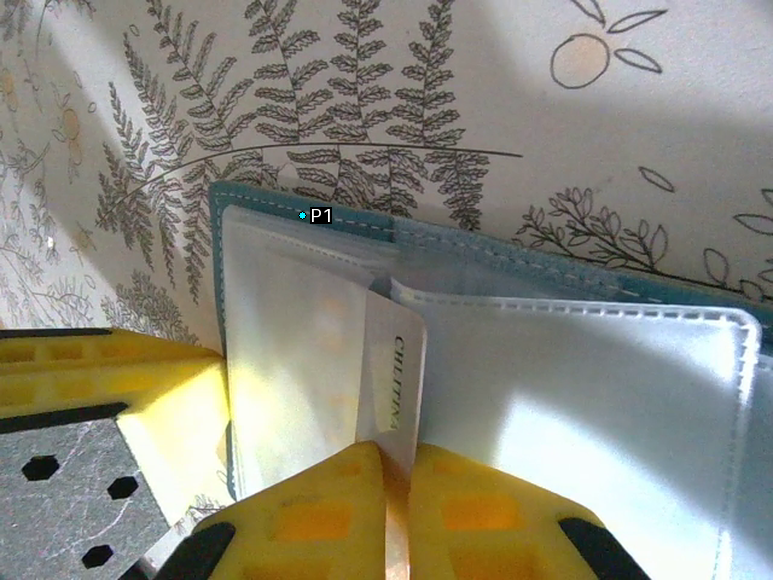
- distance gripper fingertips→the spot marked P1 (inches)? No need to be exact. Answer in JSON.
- {"result_in": 2}
